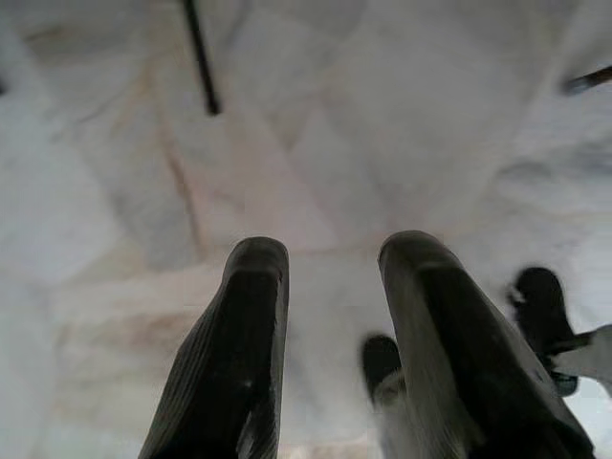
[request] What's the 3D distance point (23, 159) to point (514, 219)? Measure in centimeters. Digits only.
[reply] 99.1
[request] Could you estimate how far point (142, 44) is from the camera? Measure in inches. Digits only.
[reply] 33.2
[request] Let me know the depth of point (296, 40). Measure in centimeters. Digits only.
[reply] 76.3
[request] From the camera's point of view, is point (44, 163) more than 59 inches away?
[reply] no
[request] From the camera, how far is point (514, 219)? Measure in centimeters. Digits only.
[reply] 61.5
